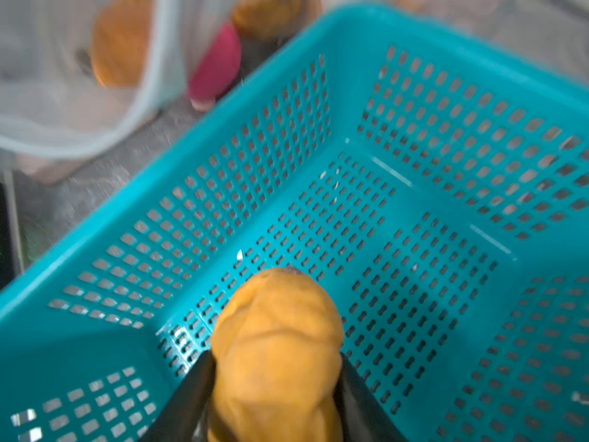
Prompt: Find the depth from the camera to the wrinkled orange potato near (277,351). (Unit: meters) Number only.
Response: 0.068

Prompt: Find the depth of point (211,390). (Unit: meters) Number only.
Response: 0.069

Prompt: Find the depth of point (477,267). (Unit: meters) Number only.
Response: 0.217

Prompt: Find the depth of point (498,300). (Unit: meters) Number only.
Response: 0.205

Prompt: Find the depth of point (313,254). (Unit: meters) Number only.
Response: 0.227

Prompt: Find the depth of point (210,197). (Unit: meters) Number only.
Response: 0.184

